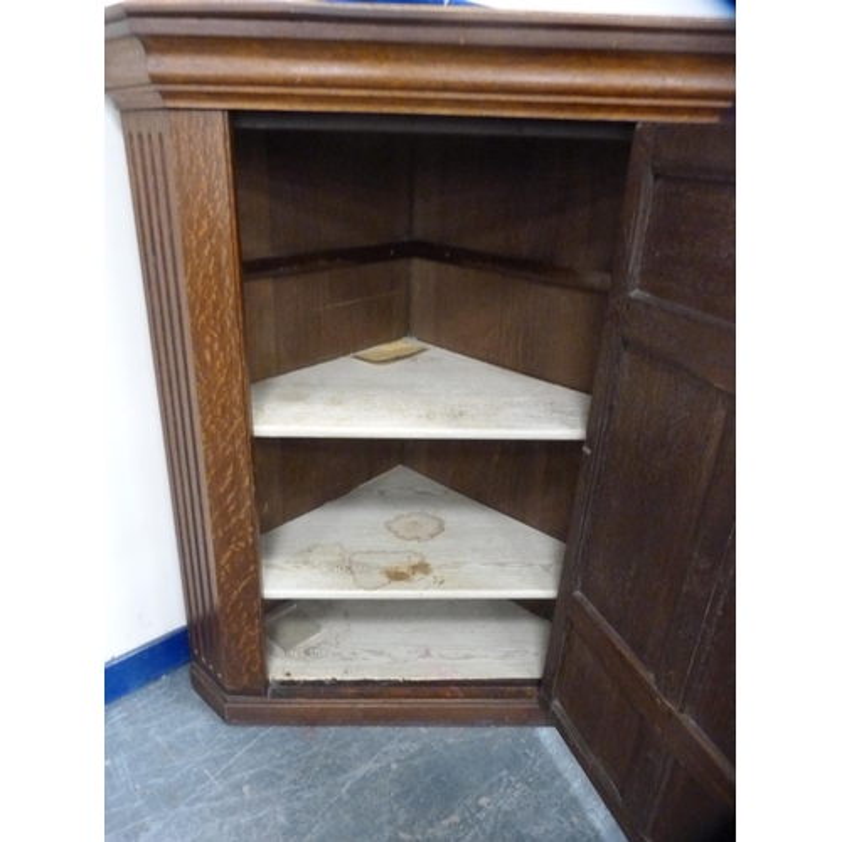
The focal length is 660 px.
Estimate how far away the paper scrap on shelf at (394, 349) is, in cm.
149.8
